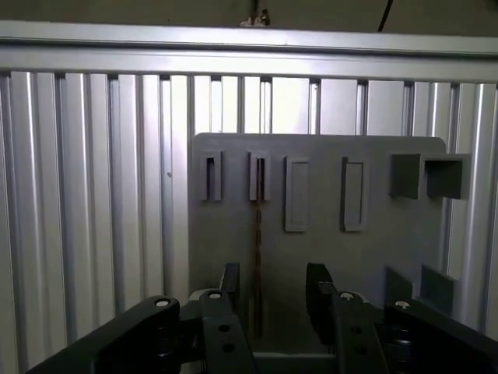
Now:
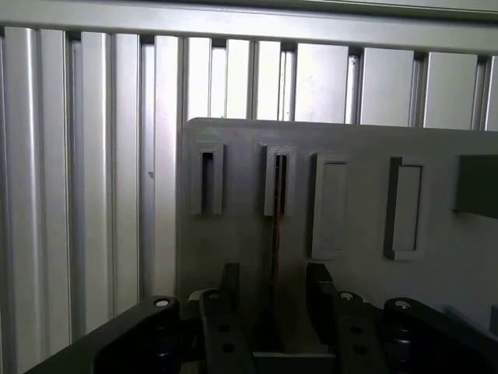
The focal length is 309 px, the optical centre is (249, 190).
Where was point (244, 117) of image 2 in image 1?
[235, 130]
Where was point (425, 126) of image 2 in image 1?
[367, 134]
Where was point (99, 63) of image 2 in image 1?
[131, 95]
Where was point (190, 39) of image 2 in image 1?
[195, 76]
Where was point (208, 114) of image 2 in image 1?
[210, 130]
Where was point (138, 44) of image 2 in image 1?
[159, 81]
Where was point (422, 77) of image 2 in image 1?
[365, 98]
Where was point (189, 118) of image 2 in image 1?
[196, 132]
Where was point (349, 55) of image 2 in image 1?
[311, 83]
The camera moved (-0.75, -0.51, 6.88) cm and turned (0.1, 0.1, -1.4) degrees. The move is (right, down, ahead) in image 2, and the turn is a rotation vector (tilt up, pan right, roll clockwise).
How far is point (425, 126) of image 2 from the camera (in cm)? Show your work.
Match in image 1: (367, 134)
Lens distortion: small
Without the rotation = (367, 134) rotated by (-0.1, -0.1, 1.4) degrees = (368, 137)
Shift in x = 368 - 425 = -57 px
Pixels from centre = 368 - 249 = 119 px
Depth = (focal length * move right - pixels from centre * move ahead) / shift = (309 * (-0.75) - 119 * 6.88) / (-57) = (-231.75 - 818.72) / (-57) = -1050.47 / (-57) = 18.4 cm
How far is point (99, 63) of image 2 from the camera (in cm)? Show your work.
Match in image 1: (131, 95)
Lens distortion: small
Without the rotation = (131, 95) rotated by (-0.1, -0.1, 1.4) degrees = (133, 93)
Shift in x = 133 - 99 = 34 px
Pixels from centre = 133 - 249 = -116 px
Depth = (focal length * move right - pixels from centre * move ahead) / shift = (309 * (-0.75) - (-116) * 6.88) / 34 = (-231.75 - (-798.08)) / 34 = 566.33 / 34 = 16.7 cm
